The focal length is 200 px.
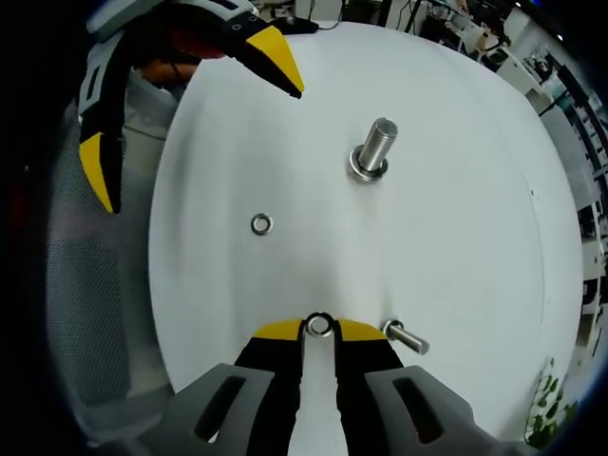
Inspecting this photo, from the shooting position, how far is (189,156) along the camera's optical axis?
0.609 ft

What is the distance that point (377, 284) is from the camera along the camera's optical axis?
0.527 feet

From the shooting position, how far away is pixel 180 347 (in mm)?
144

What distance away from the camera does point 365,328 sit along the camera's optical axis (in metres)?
0.09

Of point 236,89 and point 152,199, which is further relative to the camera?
point 236,89

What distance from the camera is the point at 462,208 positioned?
177mm

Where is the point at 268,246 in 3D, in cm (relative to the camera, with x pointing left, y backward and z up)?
(3.6, -16.6, -1.1)

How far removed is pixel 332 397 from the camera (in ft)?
0.45

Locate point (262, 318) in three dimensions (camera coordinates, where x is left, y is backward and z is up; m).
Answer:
(0.040, -0.154, -0.071)

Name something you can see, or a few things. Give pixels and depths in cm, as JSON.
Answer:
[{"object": "small bolt", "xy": [406, 337], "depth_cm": 11.7}]

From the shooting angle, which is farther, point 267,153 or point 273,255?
point 267,153

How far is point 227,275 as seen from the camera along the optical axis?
161 millimetres

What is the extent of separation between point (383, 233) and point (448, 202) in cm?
9.0

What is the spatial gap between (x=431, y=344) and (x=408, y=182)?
0.532ft

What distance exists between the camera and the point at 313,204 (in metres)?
0.17

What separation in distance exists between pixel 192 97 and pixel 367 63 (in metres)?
0.27

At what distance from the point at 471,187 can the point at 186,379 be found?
1.264 feet

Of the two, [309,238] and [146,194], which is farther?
[146,194]
